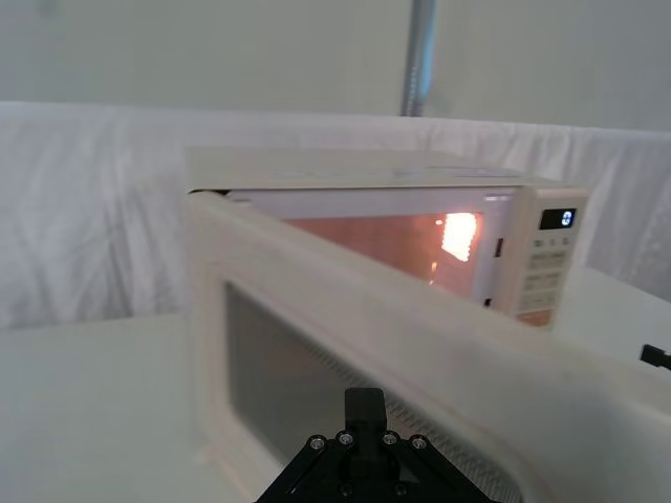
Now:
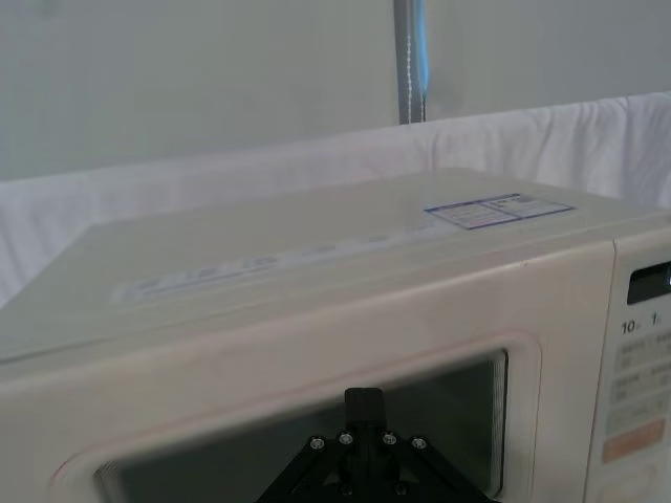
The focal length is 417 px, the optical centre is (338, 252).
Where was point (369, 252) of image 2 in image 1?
[398, 176]
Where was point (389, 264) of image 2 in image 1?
[412, 181]
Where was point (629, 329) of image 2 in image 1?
[537, 245]
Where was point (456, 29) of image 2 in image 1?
[455, 51]
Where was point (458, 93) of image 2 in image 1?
[449, 102]
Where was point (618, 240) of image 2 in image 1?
[538, 190]
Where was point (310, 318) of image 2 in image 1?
[375, 193]
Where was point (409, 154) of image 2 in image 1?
[410, 138]
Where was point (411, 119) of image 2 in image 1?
[410, 114]
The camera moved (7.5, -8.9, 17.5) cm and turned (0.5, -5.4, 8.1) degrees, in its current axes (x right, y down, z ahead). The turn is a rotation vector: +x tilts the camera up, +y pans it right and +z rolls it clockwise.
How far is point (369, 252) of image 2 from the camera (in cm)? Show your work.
Match in image 1: (398, 176)
Lens distortion: small
Without the rotation = (398, 176) rotated by (-0.5, 5.4, -8.1) degrees = (427, 168)
Parallax in y = 168 − 252 = -84 px
Pixels from centre = 168 − 252 = -84 px
Depth = (focal length × move down − pixels from centre × move ahead) / parallax = (417 × (-8.9) − (-84) × 17.5) / (-84) = (-3711.3 − (-1470)) / (-84) = -2241.3 / (-84) = 26.7 cm
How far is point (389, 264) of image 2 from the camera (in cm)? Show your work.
Match in image 1: (412, 181)
Lens distortion: small
Without the rotation = (412, 181) rotated by (-0.5, 5.4, -8.1) degrees = (442, 171)
Parallax in y = 171 − 264 = -93 px
Pixels from centre = 171 − 252 = -81 px
Depth = (focal length × move down − pixels from centre × move ahead) / parallax = (417 × (-8.9) − (-81) × 17.5) / (-93) = (-3711.3 − (-1417.5)) / (-93) = -2293.8 / (-93) = 24.7 cm
